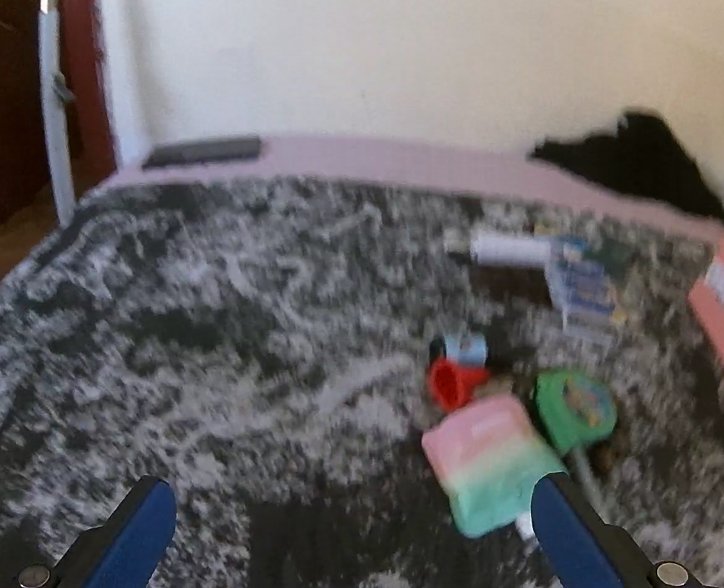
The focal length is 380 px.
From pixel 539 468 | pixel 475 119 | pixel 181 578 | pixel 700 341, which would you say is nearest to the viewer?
pixel 181 578

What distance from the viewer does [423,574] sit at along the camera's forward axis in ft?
0.637

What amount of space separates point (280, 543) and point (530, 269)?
364 millimetres

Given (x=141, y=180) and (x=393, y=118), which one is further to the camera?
(x=393, y=118)

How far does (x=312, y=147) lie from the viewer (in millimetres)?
654

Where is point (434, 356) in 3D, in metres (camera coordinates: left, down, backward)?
(-0.053, 0.045, -0.302)

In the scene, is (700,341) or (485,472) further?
(700,341)

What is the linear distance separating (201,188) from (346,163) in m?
0.215

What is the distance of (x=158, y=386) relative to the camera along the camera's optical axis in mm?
276

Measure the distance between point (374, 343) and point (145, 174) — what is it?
0.464m

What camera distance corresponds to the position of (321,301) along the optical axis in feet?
1.186

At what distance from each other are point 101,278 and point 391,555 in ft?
1.201

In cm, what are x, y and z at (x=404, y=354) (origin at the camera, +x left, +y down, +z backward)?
(-3.3, 4.6, -32.3)

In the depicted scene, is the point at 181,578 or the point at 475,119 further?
the point at 475,119

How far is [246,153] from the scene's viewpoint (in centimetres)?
61.3

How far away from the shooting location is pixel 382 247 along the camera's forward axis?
1.418 ft

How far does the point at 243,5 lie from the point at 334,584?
2.651 feet

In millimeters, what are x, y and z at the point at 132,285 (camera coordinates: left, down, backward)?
(220, -13, -362)

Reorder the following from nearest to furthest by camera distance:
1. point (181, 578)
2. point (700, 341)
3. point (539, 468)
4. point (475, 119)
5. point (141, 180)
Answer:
point (181, 578) < point (539, 468) < point (700, 341) < point (141, 180) < point (475, 119)

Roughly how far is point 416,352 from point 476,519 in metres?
0.143

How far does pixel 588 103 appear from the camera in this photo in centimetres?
64.2

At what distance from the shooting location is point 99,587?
0.194 ft

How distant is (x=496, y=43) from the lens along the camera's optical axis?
23.93 inches
